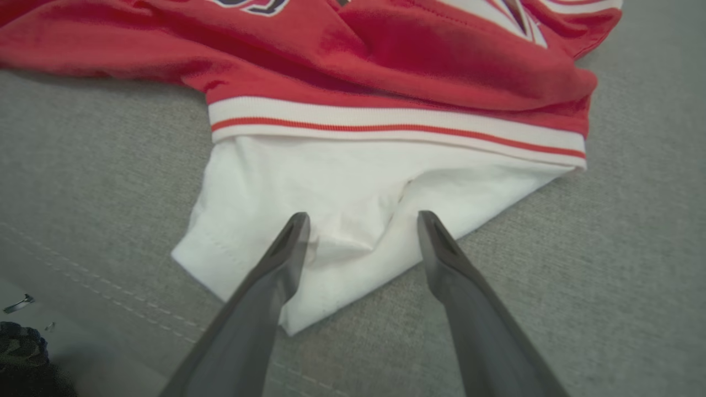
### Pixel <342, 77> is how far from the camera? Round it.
12 cm

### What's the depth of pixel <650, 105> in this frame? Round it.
15 cm

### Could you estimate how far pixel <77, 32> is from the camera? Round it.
14 cm

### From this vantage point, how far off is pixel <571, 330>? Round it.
10 cm

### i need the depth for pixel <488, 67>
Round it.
11 cm

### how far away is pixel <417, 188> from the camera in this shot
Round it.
11 cm

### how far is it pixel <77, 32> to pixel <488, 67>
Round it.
21 cm

